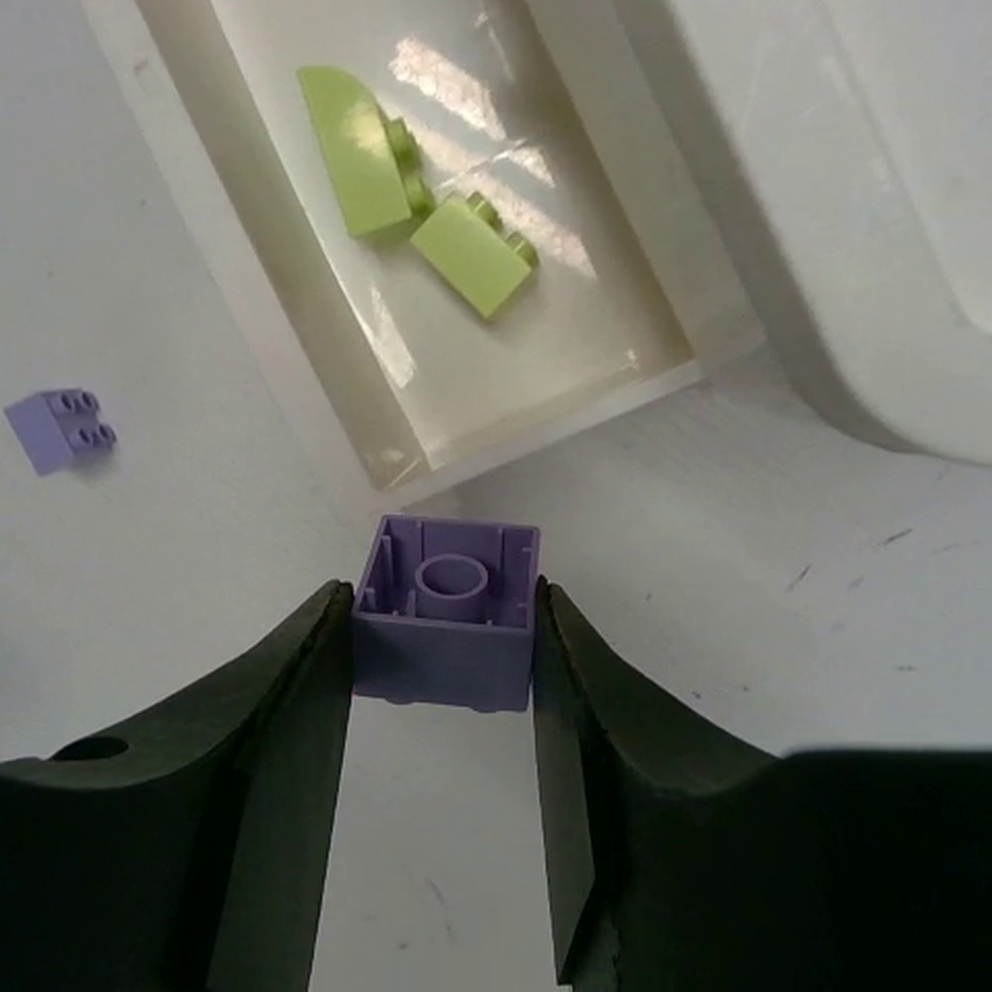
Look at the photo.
> Wider than 3.6 inches? I mean the loose purple lego. (yes/no)
no
> How far away does the loose purple lego sit from the point where this was shot? A rough figure will do.
around 13 inches
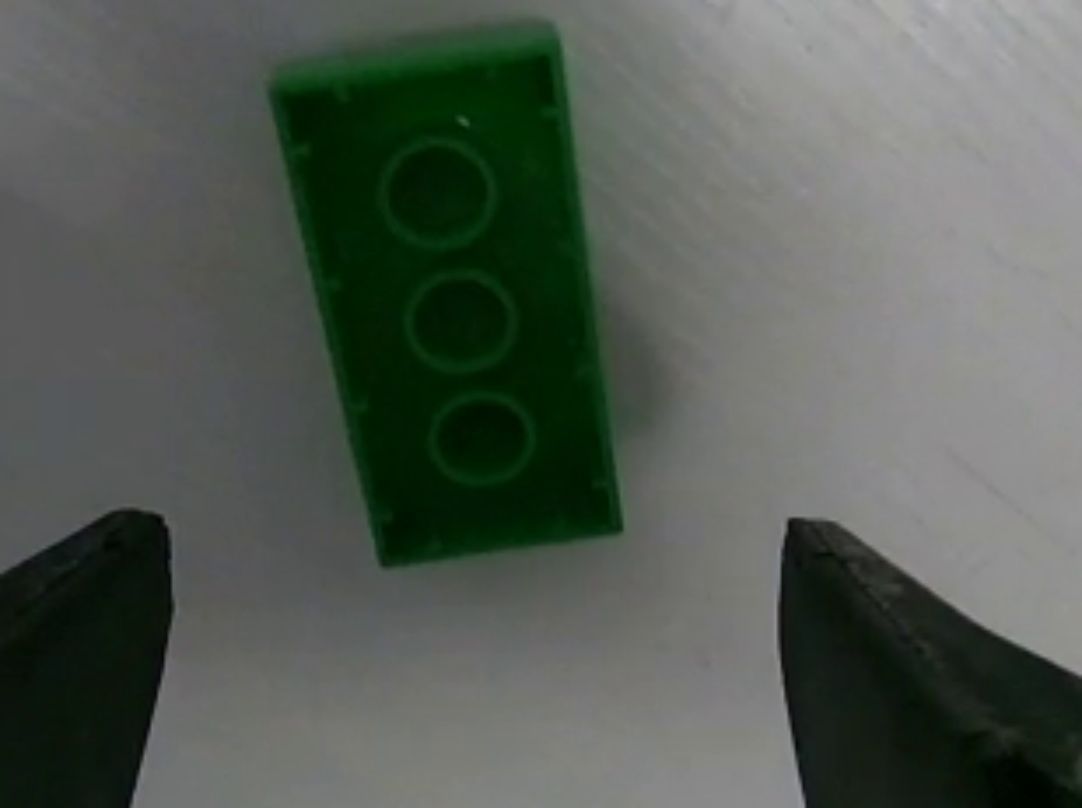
> Wider than 3 inches? I mean the dark green brick. (yes/no)
no
> How far away does the dark green brick sit from the point where this was shot? A rough figure will do.
around 6 inches
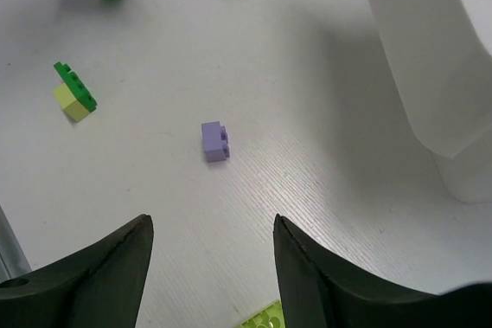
> Wider than 0.4 inches? I mean the pale purple brick. (yes/no)
yes
> How far away does the white containers sit from the point where this was shot? A rough figure will do.
around 6 inches
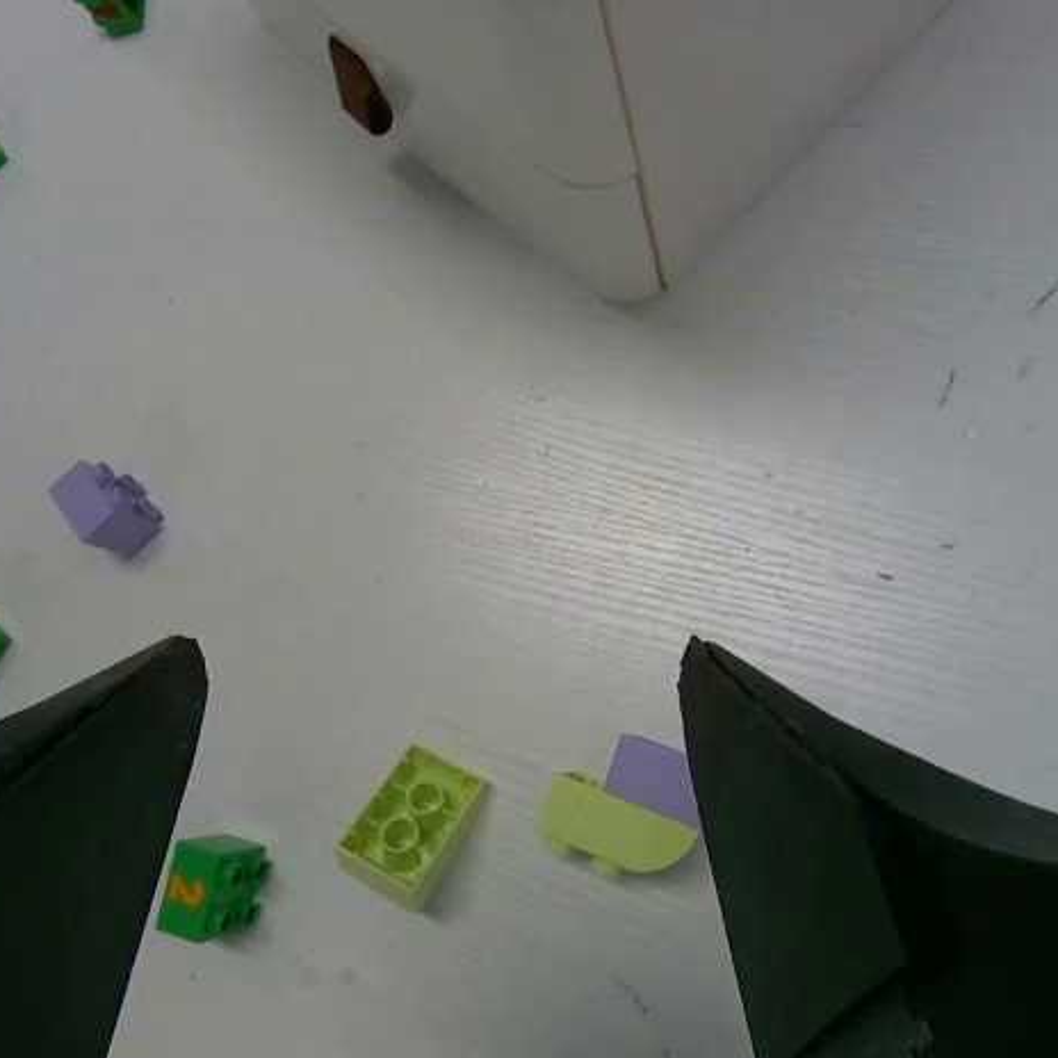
> Wider than 1 inch? I mean the lime brick. (yes/no)
yes
> How far away does the lime brick sit from the point where this was shot? A rough figure will do.
around 12 inches
